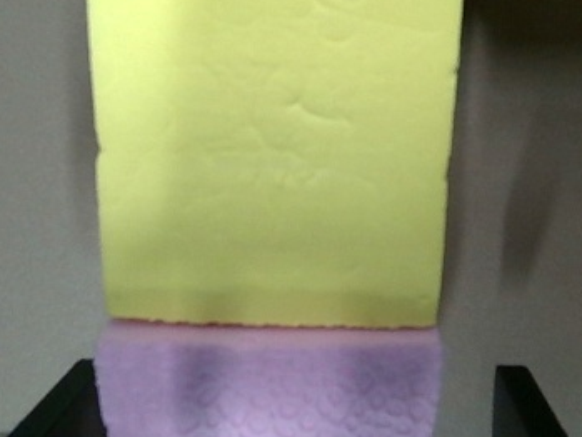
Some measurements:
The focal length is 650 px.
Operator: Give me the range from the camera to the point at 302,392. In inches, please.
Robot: The depth is 4.4 inches.
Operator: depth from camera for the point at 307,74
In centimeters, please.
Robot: It's 10.0 centimeters away.
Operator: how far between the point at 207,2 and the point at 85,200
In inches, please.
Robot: Around 3.5 inches, point to point.
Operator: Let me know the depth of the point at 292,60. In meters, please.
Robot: Approximately 0.099 meters.
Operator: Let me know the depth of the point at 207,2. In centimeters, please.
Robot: It's about 9.7 centimeters away.
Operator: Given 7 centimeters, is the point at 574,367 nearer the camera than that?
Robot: No.
